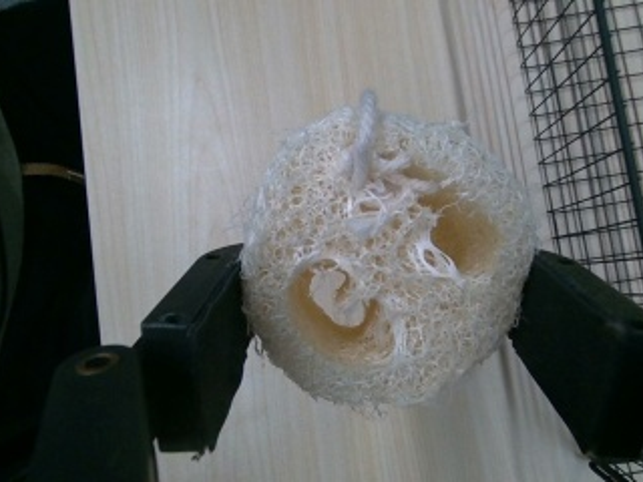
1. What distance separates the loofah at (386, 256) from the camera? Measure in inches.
3 in
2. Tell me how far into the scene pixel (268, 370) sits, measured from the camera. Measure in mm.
229 mm
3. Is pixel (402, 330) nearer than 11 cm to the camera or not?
Yep
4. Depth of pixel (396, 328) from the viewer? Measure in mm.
80 mm
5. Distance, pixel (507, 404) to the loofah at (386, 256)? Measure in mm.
179 mm
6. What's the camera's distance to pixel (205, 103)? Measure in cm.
25 cm
